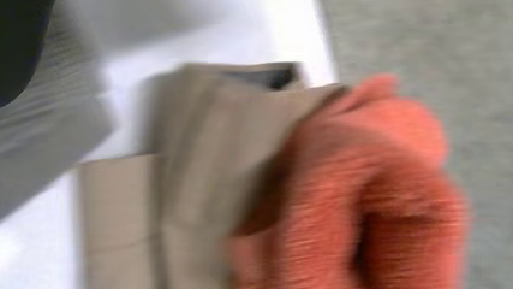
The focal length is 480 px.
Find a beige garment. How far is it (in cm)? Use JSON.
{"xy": [118, 189], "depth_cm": 17.6}
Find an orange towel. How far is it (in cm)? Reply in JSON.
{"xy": [347, 255], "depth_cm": 14.8}
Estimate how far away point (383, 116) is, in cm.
24.4
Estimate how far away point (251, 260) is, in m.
0.160
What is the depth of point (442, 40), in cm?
51.7
